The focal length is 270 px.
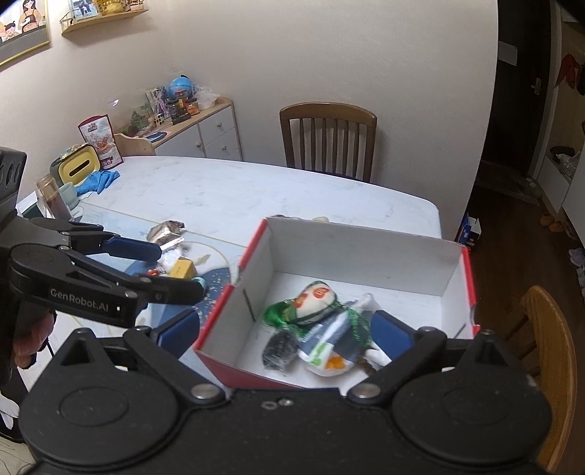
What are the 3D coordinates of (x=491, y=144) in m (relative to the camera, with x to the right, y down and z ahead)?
(2.033, -1.040, 1.995)

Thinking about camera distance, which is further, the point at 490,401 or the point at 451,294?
the point at 451,294

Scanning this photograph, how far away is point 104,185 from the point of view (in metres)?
0.78

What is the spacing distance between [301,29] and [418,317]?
48.66 inches

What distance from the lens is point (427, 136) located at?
1056 mm

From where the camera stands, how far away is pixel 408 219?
0.52m

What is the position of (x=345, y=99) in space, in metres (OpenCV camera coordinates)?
(0.271, -0.695, 1.105)

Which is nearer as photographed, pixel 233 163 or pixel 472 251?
pixel 233 163

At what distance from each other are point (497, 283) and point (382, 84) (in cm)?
124.2

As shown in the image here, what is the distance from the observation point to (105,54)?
0.81 metres

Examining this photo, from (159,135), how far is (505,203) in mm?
2504

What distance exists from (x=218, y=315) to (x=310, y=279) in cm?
19.0

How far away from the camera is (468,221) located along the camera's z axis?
125.3 centimetres

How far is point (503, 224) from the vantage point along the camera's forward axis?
61.36 inches

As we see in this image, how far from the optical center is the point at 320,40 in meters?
0.94

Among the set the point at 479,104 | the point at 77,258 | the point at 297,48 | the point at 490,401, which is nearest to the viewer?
the point at 490,401

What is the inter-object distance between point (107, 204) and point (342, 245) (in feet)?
2.35

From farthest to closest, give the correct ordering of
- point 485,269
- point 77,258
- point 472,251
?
1. point 472,251
2. point 485,269
3. point 77,258

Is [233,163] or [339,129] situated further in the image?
[339,129]

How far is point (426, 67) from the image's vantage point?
0.84 metres

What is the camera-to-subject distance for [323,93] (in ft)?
3.68

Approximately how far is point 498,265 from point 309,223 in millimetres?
1597

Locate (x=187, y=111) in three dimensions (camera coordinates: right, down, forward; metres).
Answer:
(-0.500, -0.695, 1.180)
